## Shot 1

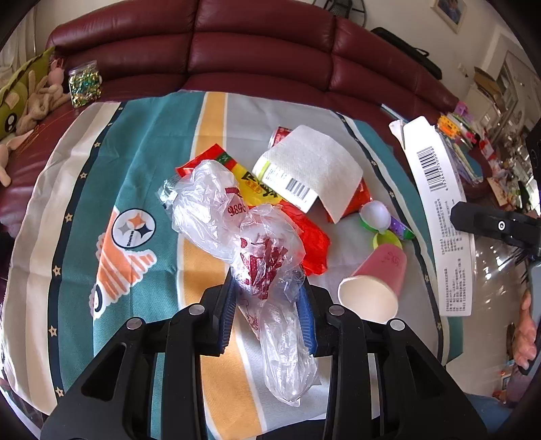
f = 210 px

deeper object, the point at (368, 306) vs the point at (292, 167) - The point at (292, 167).
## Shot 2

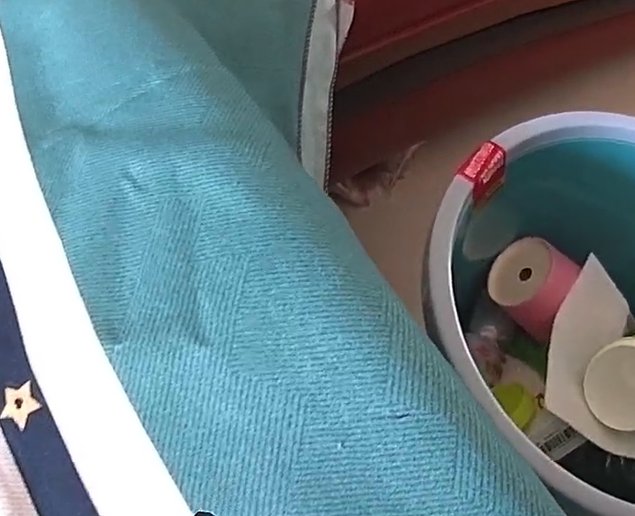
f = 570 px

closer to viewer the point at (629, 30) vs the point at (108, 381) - The point at (108, 381).
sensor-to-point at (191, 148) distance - 213 mm.
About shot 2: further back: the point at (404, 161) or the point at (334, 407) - The point at (404, 161).
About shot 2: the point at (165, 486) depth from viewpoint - 154 mm.
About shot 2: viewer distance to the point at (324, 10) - 413 mm.
